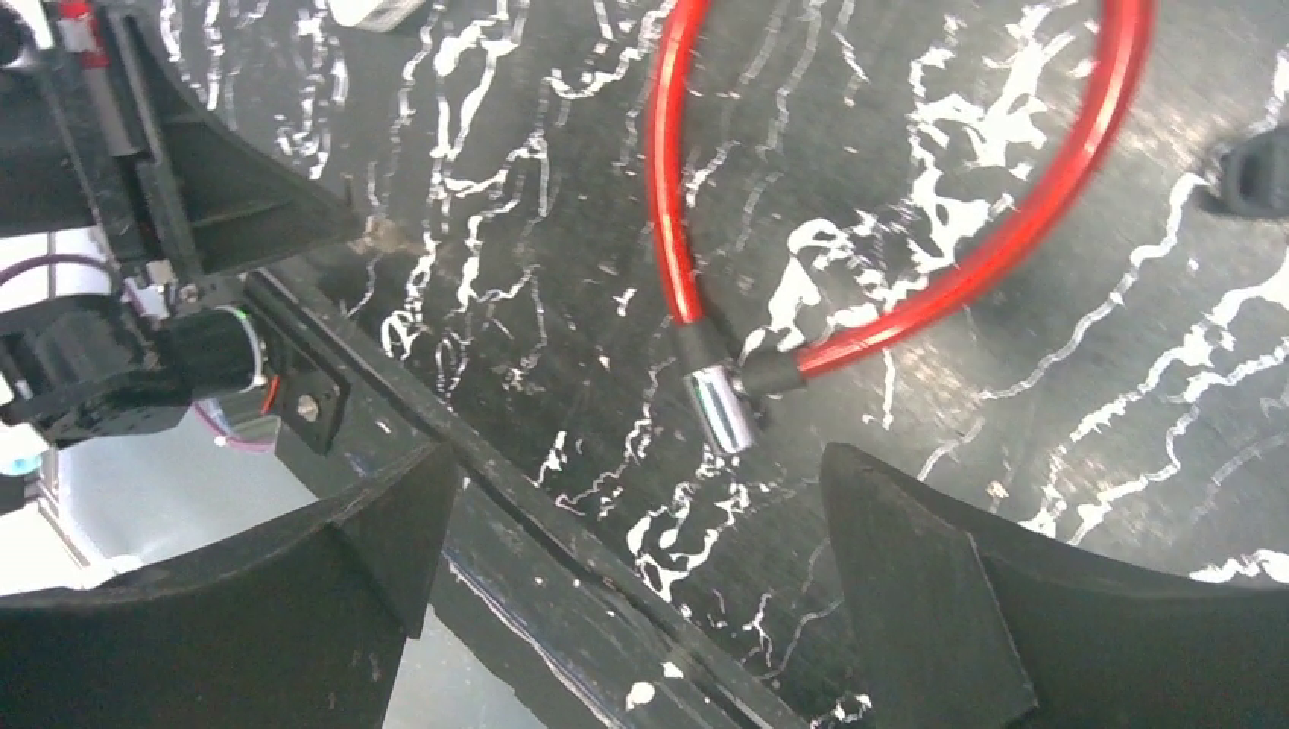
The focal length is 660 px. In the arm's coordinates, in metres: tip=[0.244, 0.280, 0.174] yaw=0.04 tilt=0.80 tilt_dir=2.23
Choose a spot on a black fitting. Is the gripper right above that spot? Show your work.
Black fitting: pixel (771, 375)
Spot straight below the gripper: (812, 332)
Error right in the image ≈ -0.013 m
Error up in the image ≈ -0.018 m
Image right, in the arm's axes = (cos(yaw), sin(yaw)) = (cos(0.04), sin(0.04)) = (0.999, 0.040)
Image up, in the arm's axes = (-sin(yaw), cos(yaw)) = (-0.040, 0.999)
Move = error right · image right + error up · image up = -0.013 · (0.999, 0.040) + (-0.018) · (-0.040, 0.999) = (-0.012, -0.019) m
Target = tip + move = (0.244, 0.280) + (-0.012, -0.019) = (0.232, 0.261) m
Length of the move = √((-0.012)² + (-0.019)²) = 0.022 m
Lined up (within 0.02 m)? 0.022 ≥ 0.02, so no
